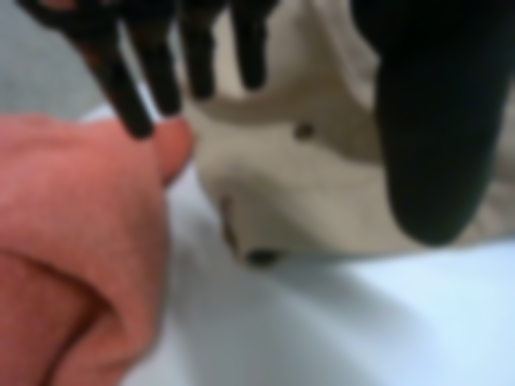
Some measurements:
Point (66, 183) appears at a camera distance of 178 millimetres.
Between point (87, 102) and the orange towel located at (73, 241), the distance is 558 millimetres.
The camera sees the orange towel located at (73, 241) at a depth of 152 millimetres.
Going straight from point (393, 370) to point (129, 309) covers 120 millimetres.
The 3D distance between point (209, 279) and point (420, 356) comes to 108 millimetres.
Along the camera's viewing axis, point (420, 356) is 127 millimetres out.
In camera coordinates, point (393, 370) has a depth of 126 millimetres.
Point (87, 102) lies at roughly 611 millimetres from the camera.
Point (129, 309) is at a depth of 150 millimetres.
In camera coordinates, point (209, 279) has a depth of 178 millimetres.
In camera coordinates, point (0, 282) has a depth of 143 millimetres.
